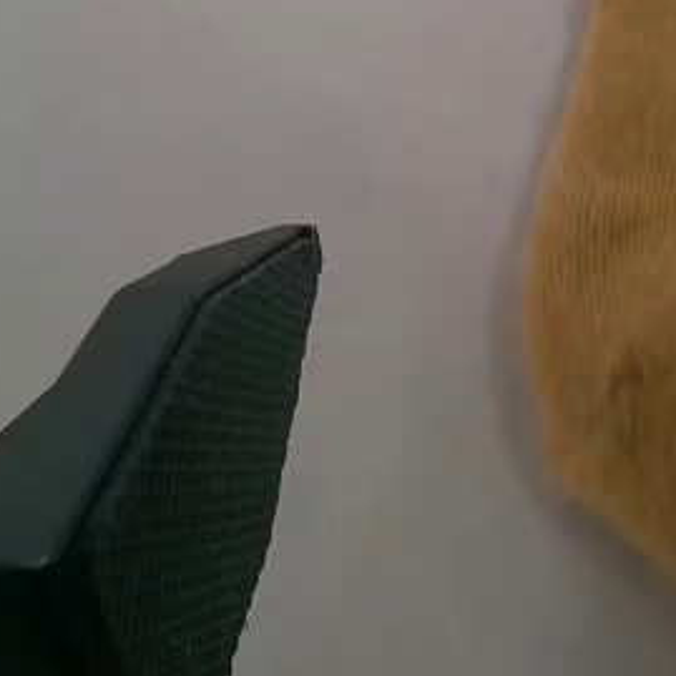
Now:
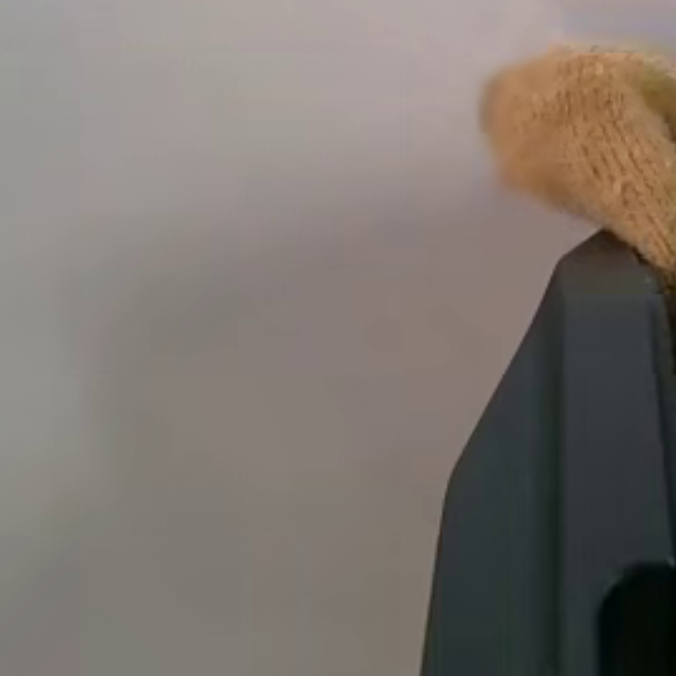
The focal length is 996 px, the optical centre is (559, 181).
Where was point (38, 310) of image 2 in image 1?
out of view
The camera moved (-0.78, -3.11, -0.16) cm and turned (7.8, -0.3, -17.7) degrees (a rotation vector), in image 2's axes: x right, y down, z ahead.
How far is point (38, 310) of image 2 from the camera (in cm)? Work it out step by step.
Match in image 1: out of view, so can't triangulate
Depth ≈ 13.4 cm
